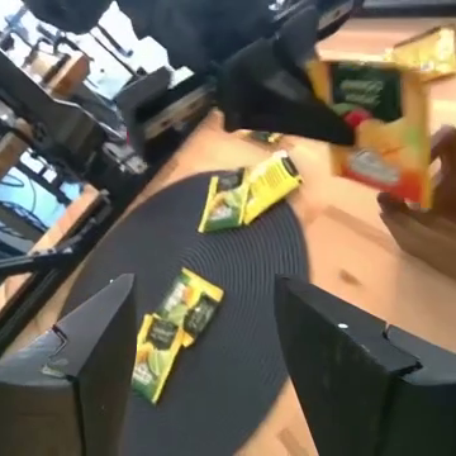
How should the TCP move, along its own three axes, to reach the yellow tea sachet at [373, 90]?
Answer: 8.6 centimetres right, then 4.7 centimetres up, then 11.4 centimetres forward
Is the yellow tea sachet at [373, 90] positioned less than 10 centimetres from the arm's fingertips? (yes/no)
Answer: no
